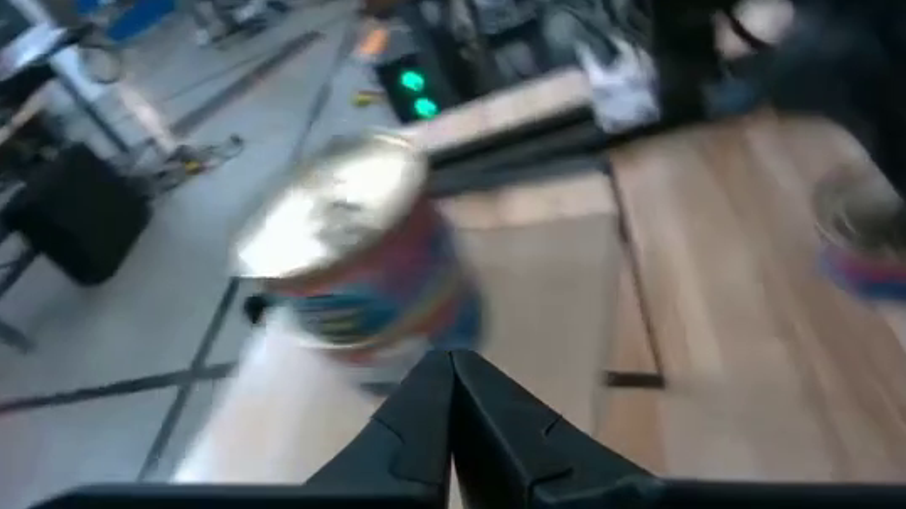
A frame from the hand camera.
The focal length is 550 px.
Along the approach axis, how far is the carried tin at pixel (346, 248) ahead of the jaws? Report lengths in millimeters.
The carried tin at pixel (346, 248) is 87 mm ahead.
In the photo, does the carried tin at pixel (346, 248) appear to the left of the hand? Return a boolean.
True
